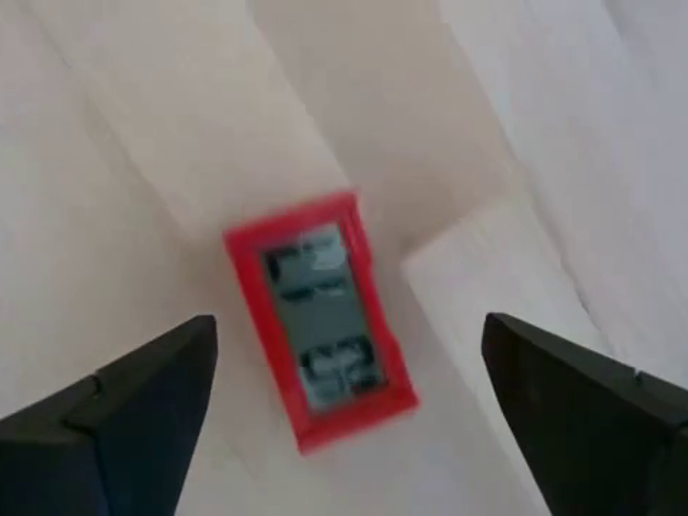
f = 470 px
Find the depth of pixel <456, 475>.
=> About 14.9 centimeters
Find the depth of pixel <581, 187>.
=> About 14.7 centimeters
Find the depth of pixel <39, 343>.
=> About 11.7 centimeters
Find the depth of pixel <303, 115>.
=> About 12.6 centimeters
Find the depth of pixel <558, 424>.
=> About 8.2 centimeters
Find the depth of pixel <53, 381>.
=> About 11.9 centimeters
